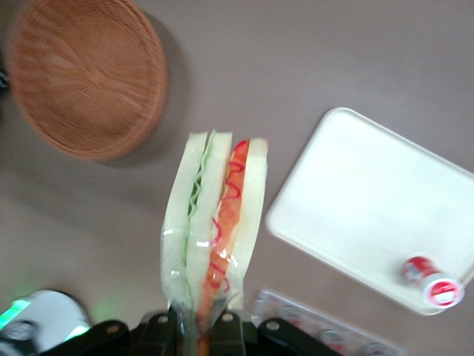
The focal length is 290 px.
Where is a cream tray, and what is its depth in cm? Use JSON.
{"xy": [362, 193], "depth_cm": 51.5}
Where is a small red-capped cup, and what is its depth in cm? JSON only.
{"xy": [437, 285], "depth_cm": 44.3}
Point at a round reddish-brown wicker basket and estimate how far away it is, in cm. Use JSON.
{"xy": [86, 74], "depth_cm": 53.0}
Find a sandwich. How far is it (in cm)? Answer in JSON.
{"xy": [214, 222], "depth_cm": 13.2}
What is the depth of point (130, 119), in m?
0.525
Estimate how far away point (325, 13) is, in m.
0.475
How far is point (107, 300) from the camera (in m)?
0.631
